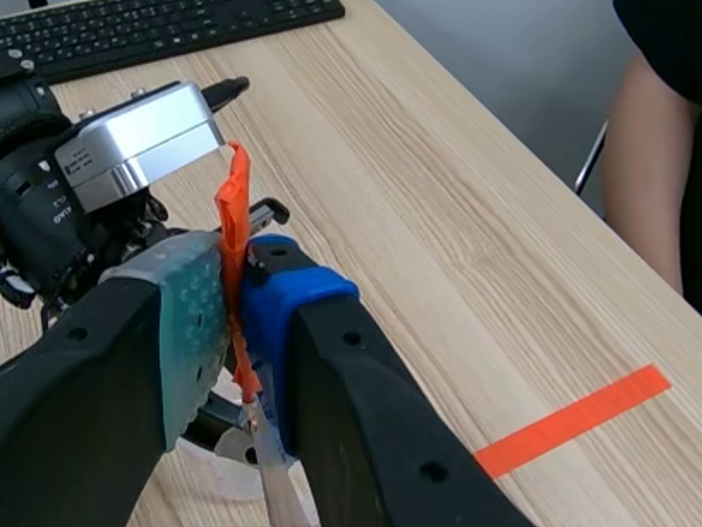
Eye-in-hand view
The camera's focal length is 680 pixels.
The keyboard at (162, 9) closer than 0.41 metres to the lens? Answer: no
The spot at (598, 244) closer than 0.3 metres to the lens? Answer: no
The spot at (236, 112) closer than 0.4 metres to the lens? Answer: no
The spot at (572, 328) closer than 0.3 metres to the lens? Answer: no
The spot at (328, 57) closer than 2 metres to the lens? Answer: yes
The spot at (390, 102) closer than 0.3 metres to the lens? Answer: no
